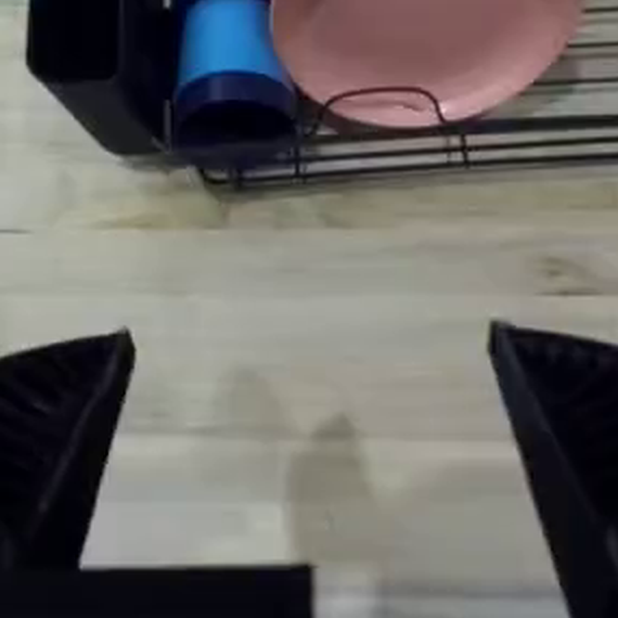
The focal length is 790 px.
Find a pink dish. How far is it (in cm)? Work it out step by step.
Pixel: (428, 1)
Opposite edges: (272, 9), (582, 9)
Size in pixels = 582 − 272 = 310 px
Physical size ≈ 17.5 cm
Depth = focal length × physical size ÷ size in pixels = 790 × 17.5 ÷ 310 = 44.6 cm
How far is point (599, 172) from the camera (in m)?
0.523
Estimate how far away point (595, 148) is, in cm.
52.8
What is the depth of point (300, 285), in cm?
51.3
